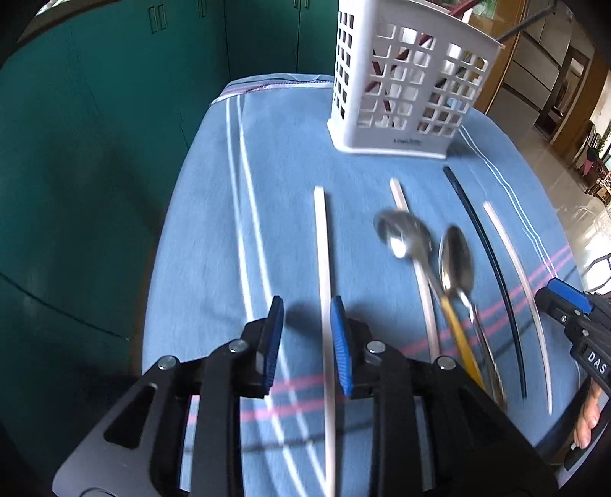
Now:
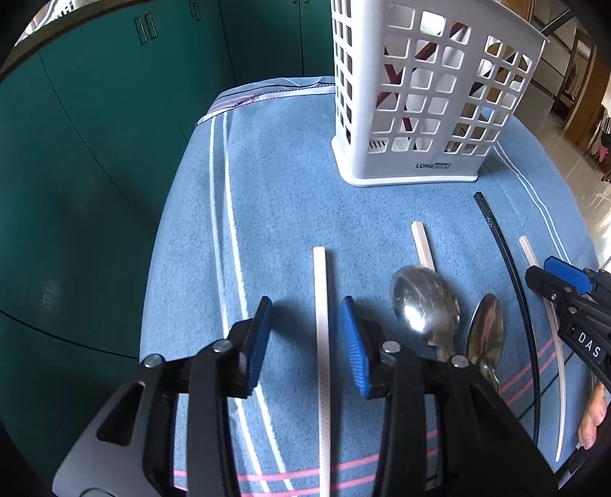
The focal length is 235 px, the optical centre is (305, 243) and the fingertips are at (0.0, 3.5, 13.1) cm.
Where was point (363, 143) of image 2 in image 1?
[354, 119]
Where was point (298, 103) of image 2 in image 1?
[300, 92]
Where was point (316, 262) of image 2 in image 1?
[316, 199]
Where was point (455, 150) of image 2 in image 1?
[425, 130]
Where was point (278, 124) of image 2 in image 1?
[284, 106]
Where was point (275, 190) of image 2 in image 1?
[282, 150]
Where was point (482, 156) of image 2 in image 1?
[449, 137]
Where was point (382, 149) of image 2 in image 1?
[368, 125]
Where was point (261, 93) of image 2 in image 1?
[268, 83]
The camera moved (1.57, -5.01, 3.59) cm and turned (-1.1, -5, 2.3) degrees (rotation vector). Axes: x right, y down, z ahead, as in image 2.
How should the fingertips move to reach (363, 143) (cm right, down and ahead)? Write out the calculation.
Match in image 1: (354, 119)
Lens distortion: too large to triangulate
Depth by eye ≈ 14.0 cm
Right of the camera ≈ 3.8 cm
Down from the camera ≈ -6.4 cm
Offset = (right, down, depth) - fingertips = (3.8, -6.4, 14.0) - (0.0, 3.5, 13.1) = (3.8, -9.9, 0.9) cm
Between the fingers? no
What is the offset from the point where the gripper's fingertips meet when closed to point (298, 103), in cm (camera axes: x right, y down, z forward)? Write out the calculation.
Match in image 1: (300, 92)
Lens distortion: too large to triangulate
Depth by eye ≈ 22.5 cm
Right of the camera ≈ -0.9 cm
Down from the camera ≈ -15.3 cm
Offset = (right, down, depth) - fingertips = (-0.9, -15.3, 22.5) - (0.0, 3.5, 13.1) = (-0.9, -18.8, 9.4) cm
Between the fingers? no
